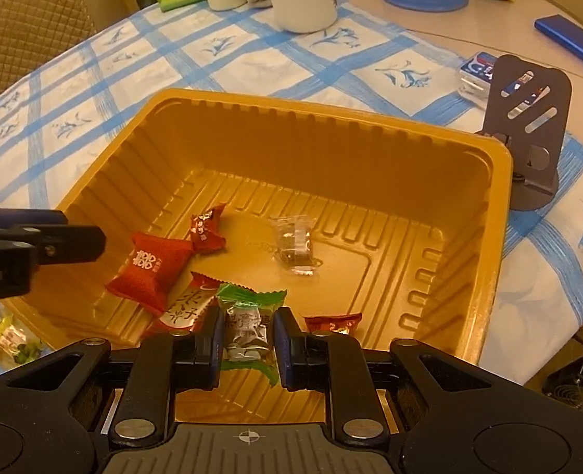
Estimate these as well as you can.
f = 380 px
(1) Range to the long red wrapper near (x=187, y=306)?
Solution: 219 mm
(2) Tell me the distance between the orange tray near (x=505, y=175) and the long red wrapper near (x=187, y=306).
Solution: 195 mm
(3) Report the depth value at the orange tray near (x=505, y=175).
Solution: 190 mm
